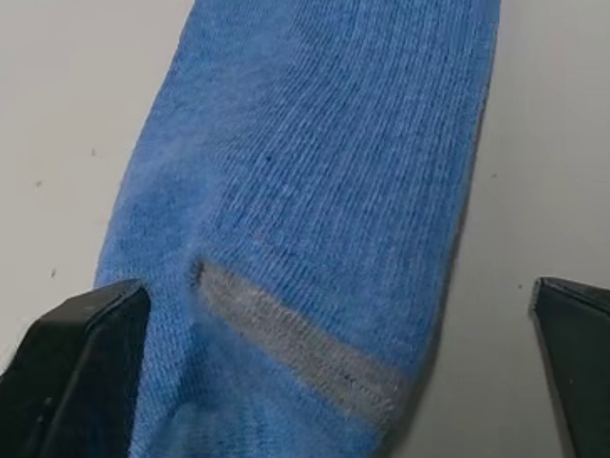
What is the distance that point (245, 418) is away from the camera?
107mm

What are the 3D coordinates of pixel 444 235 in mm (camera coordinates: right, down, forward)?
(23, 1, 110)

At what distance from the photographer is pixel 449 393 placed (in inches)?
4.20

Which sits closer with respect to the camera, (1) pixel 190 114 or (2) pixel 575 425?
(2) pixel 575 425

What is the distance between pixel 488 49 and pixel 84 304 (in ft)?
0.285

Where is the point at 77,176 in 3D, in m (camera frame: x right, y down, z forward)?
(-0.060, -0.014, 0.175)

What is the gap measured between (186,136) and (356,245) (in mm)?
49

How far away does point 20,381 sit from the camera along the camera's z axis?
67 mm

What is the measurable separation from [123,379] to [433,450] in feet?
0.166

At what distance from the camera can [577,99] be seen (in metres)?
0.123

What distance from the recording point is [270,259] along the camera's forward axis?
0.338 ft

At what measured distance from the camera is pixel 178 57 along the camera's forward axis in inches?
6.22

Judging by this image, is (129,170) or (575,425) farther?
(129,170)

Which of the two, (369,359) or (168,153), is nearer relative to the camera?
(369,359)

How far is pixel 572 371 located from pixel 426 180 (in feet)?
0.124

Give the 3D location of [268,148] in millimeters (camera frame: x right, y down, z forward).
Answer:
(-6, -14, 112)

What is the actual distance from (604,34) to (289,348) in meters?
0.085

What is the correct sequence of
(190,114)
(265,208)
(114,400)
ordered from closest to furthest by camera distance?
(114,400) < (265,208) < (190,114)

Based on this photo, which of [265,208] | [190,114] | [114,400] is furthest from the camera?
[190,114]

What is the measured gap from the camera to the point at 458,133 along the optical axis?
0.117 meters

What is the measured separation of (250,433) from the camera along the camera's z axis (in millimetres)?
106

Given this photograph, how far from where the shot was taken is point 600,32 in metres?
0.128

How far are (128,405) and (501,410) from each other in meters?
0.057
